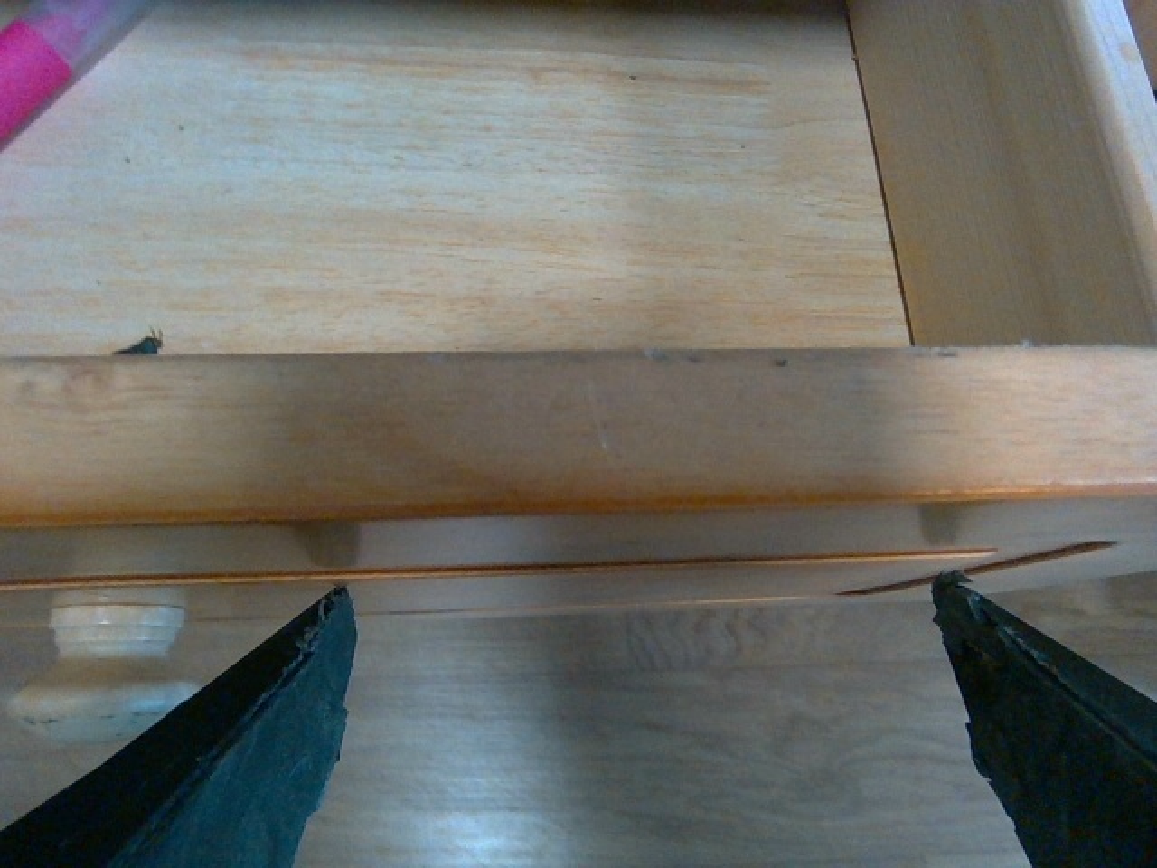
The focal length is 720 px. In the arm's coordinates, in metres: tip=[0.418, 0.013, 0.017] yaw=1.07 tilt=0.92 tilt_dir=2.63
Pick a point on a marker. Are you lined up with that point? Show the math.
Marker: pixel (46, 62)
Spot straight below the gripper: (636, 604)
Gap right in the picture ≈ -0.157 m
Gap up in the picture ≈ 0.154 m
Picture right, in the arm's axes = (cos(yaw), sin(yaw)) = (cos(1.07), sin(1.07)) = (0.480, 0.877)
Picture up, in the arm's axes = (-sin(yaw), cos(yaw)) = (-0.877, 0.480)
Move = gap right × picture right + gap up × picture up = -0.157 × (0.480, 0.877) + 0.154 × (-0.877, 0.480) = (-0.210, -0.064) m
Target = tip + move = (0.418, 0.013) + (-0.210, -0.064) = (0.208, -0.051) m
Length of the move = √((-0.210)² + (-0.064)²) = 0.220 m
Lined up (within 0.02 m)? 0.220 ≥ 0.02, so no
